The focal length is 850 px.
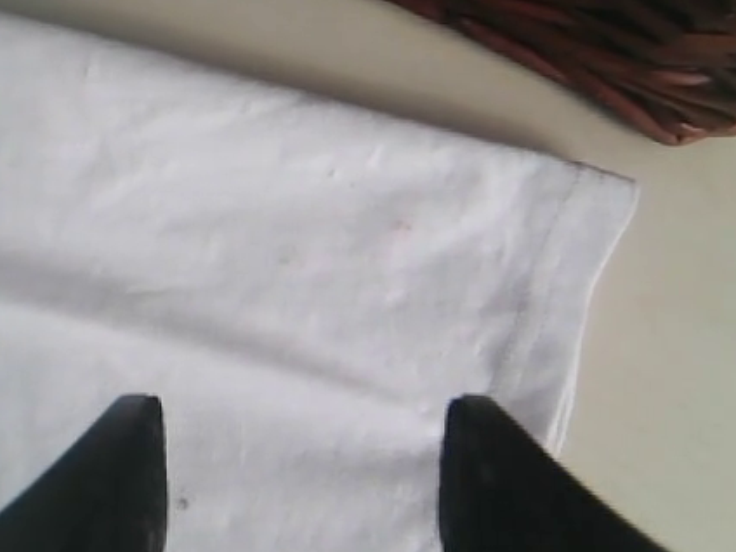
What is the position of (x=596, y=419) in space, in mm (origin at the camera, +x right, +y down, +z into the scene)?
(68, 43, 270)

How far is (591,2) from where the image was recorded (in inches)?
8.94

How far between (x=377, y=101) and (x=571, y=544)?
202 millimetres

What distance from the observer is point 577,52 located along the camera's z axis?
0.25 metres

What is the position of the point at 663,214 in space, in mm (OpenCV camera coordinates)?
(93, -20, 278)

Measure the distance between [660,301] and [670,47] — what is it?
8.3cm

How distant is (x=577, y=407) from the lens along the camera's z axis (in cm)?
26.9

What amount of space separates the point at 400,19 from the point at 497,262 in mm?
83

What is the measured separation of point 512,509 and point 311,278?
0.555ft

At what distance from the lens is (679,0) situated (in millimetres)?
209

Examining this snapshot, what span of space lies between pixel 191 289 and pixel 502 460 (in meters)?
0.17

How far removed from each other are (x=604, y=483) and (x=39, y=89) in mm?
206

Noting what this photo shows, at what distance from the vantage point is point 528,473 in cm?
9.7

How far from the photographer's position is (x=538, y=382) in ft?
0.88

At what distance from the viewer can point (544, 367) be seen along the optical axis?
0.27 meters

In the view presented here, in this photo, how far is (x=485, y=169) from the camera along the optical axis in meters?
0.27

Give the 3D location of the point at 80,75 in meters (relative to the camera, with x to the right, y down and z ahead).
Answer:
(-0.086, -0.060, 0.248)

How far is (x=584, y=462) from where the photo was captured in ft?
0.88
